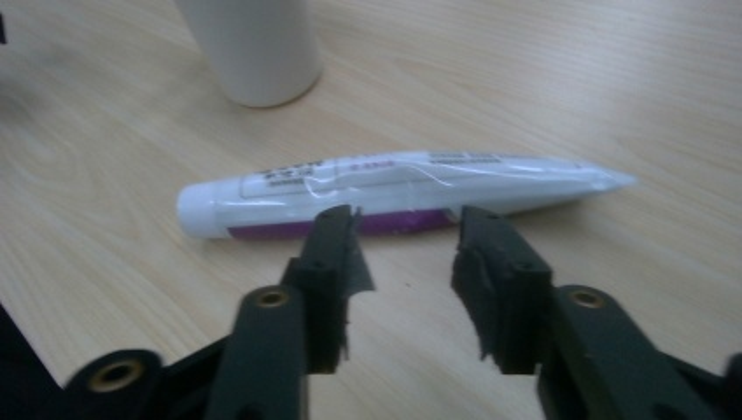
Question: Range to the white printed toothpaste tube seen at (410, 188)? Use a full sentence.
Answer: The white printed toothpaste tube seen at (410, 188) sits 17.1 cm from the camera.

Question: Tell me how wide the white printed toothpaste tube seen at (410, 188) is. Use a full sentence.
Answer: The white printed toothpaste tube seen at (410, 188) measures 3.7 cm across.

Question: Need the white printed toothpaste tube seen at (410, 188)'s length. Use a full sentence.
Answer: A ruler laid along the white printed toothpaste tube seen at (410, 188) would read about 19.9 cm.

